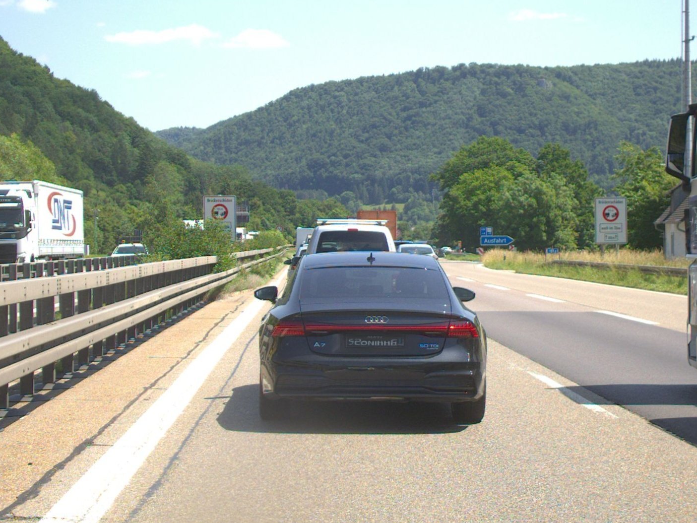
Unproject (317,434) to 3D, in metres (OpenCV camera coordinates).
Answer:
(-0.24, 1.34, 13.25)

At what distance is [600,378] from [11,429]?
7.94m

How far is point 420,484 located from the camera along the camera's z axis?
10800mm

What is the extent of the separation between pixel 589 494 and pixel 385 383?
2.80m

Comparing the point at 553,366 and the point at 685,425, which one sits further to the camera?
the point at 553,366

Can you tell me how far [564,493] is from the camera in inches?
410

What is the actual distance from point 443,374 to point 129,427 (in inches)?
103

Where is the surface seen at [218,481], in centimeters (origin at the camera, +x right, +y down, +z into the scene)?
(-82, 138, 1071)

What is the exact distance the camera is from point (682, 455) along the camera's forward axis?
40.3ft

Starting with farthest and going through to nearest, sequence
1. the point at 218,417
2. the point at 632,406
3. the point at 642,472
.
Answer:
the point at 632,406 → the point at 218,417 → the point at 642,472

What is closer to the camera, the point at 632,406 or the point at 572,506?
the point at 572,506

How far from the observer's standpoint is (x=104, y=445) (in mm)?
12452

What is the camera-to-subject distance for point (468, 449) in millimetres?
12594

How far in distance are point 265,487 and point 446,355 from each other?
2861 mm

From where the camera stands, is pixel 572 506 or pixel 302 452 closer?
pixel 572 506

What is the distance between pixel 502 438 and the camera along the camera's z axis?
13.2 metres

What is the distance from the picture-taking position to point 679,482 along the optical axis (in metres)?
10.9

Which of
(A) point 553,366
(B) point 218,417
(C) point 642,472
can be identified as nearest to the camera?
(C) point 642,472

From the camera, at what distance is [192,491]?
10.2 metres

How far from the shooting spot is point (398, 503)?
9.79 meters

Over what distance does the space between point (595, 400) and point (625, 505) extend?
6.73 meters

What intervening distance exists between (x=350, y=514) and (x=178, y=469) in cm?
228

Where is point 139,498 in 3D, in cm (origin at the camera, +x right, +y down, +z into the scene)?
(-123, 139, 999)
